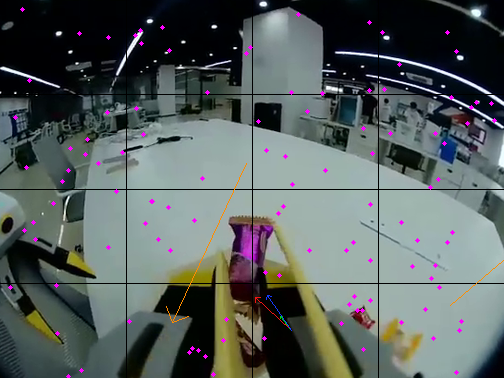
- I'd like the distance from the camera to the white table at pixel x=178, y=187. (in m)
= 0.531
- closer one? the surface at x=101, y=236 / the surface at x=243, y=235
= surface at x=243, y=235
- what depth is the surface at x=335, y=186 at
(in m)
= 0.594
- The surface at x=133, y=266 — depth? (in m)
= 0.273
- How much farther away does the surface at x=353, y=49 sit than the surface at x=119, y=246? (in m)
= 3.065
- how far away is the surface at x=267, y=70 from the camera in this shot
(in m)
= 2.610
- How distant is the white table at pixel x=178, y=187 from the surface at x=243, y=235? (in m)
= 0.448
